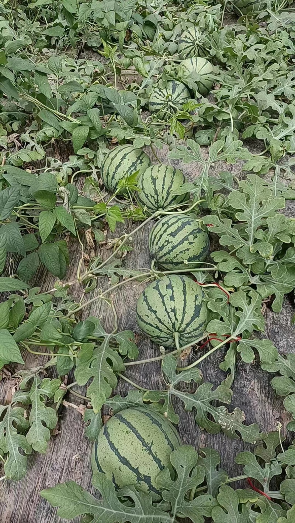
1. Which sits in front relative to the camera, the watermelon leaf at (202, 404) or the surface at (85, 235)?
the watermelon leaf at (202, 404)
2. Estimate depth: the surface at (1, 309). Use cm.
106.5cm
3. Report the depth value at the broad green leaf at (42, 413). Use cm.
109.5cm
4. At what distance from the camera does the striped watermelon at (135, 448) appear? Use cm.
98.1cm
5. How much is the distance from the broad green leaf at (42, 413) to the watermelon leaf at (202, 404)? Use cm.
35.8cm
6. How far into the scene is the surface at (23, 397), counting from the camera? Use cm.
113.1cm
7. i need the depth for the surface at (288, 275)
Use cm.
122.4cm
